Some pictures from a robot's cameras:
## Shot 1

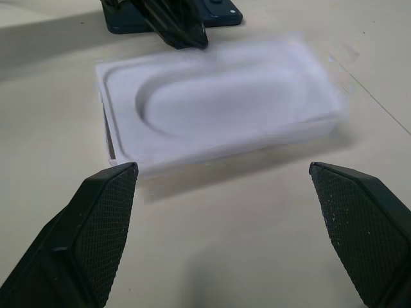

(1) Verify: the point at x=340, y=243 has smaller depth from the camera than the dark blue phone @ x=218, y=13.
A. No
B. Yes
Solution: B.
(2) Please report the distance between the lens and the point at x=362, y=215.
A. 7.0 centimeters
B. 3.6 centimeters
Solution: A.
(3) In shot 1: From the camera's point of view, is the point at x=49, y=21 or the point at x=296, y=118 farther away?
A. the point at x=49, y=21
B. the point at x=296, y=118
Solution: A.
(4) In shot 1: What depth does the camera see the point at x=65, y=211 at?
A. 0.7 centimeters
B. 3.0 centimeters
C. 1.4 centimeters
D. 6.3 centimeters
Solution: D.
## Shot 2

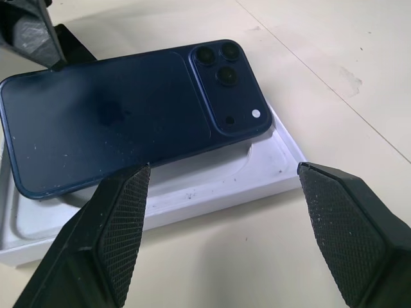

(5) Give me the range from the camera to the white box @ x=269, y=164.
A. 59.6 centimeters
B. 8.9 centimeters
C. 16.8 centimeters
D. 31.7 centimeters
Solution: C.
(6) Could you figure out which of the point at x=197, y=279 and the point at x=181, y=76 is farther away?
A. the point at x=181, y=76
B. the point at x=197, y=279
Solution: A.
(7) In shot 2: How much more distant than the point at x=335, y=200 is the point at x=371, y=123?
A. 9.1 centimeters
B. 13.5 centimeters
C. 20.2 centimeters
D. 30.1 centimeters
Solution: B.
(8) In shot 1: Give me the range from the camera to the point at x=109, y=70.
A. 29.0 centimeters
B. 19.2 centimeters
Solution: B.
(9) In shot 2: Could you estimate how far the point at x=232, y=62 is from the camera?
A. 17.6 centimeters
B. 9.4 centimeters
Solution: A.
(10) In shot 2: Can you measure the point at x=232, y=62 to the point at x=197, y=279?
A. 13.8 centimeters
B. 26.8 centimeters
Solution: A.
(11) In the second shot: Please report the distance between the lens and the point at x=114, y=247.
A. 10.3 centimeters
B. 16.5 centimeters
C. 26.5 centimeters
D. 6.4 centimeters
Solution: D.
